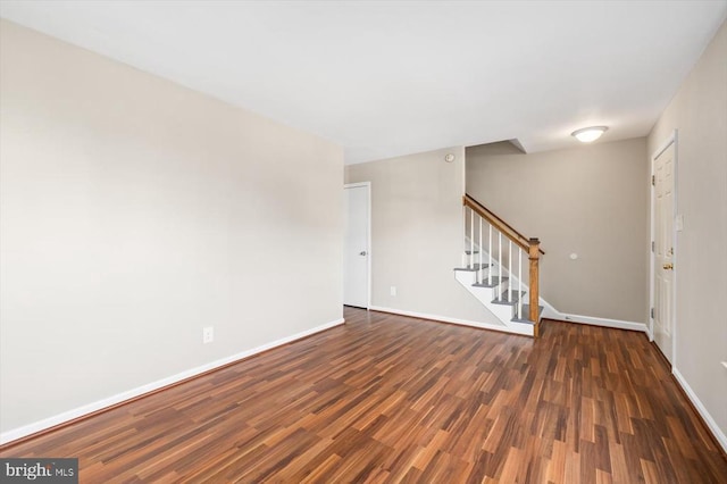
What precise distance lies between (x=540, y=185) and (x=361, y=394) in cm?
385

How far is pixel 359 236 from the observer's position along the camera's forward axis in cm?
507

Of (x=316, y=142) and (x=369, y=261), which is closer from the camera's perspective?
(x=316, y=142)

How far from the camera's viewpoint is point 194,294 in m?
2.57

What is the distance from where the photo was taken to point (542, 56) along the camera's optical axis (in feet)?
6.82

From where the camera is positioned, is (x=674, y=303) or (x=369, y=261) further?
(x=369, y=261)

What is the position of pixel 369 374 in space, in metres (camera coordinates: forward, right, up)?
(2.63, 0.05, -1.11)

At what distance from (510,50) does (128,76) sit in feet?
8.53

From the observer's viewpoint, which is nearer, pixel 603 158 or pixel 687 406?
pixel 687 406

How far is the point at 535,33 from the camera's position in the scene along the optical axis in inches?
72.5

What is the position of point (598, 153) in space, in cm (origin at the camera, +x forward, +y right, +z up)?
(409, 306, 115)

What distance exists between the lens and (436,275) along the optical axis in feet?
14.2

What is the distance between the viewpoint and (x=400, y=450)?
168cm

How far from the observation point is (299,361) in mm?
2900

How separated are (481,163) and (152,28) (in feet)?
14.3

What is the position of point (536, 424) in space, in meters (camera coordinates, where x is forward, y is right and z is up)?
(1.92, 1.06, -1.11)

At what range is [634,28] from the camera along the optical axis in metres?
1.81

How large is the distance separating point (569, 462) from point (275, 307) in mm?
2614

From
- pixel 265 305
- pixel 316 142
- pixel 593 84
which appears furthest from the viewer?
pixel 316 142

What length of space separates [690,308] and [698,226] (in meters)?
0.60

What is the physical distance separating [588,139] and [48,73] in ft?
15.6

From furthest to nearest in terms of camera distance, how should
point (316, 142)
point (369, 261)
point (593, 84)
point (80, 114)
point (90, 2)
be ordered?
point (369, 261)
point (316, 142)
point (593, 84)
point (80, 114)
point (90, 2)

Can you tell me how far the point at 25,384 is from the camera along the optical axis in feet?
5.84
